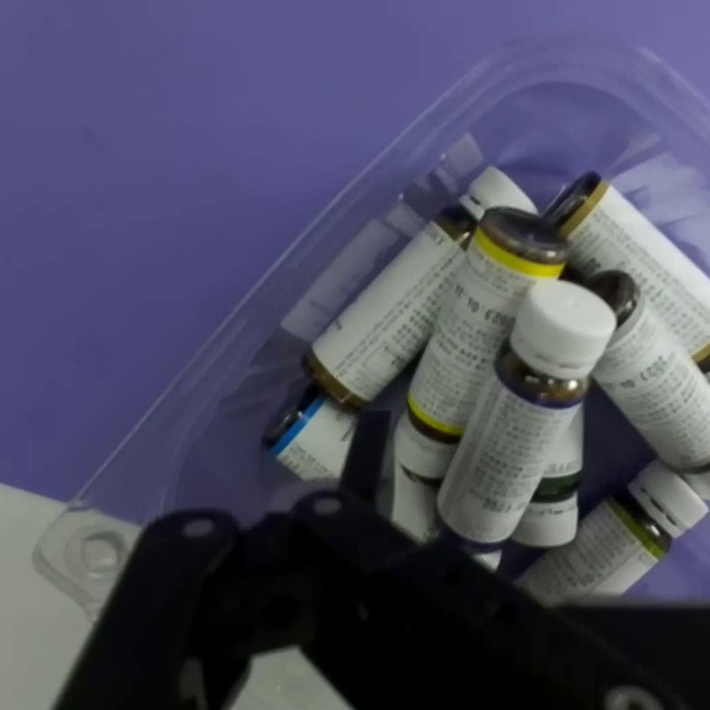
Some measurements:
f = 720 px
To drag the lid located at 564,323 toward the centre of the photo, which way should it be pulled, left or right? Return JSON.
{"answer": "left"}
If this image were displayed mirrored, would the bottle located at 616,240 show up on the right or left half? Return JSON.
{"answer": "left"}
